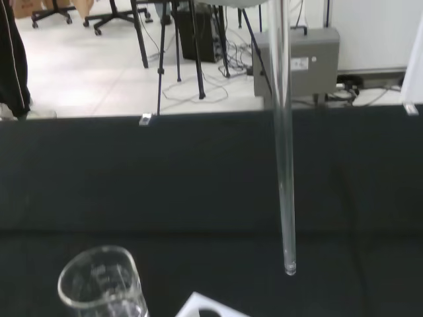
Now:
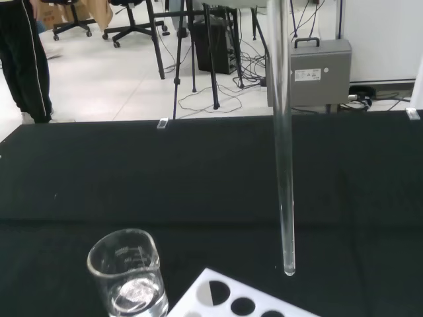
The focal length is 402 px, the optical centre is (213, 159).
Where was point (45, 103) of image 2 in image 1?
[23, 94]
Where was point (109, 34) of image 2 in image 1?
[90, 22]
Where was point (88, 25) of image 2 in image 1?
[68, 12]
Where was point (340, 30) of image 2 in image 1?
[327, 18]
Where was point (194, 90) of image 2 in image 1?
[179, 80]
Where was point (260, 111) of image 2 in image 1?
[247, 101]
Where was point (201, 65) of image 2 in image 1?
[185, 54]
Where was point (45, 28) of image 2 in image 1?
[23, 15]
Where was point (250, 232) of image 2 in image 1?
[242, 242]
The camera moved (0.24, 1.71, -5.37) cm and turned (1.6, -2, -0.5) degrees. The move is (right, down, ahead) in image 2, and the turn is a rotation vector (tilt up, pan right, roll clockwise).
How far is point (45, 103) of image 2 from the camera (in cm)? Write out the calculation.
Match in image 1: (23, 94)
Lens distortion: small
Without the rotation = (23, 94) rotated by (-1.6, 2, 0.5) degrees = (41, 105)
Parallax in x = 41 - 45 = -4 px, too small to triangulate
Depth ≈ 255.2 cm
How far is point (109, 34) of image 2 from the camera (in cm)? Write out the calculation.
Match in image 1: (90, 22)
Lens distortion: small
Without the rotation = (90, 22) rotated by (-1.6, 2, 0.5) degrees = (107, 35)
Parallax in x = 107 - 109 = -2 px, too small to triangulate
Depth ≈ 452.4 cm
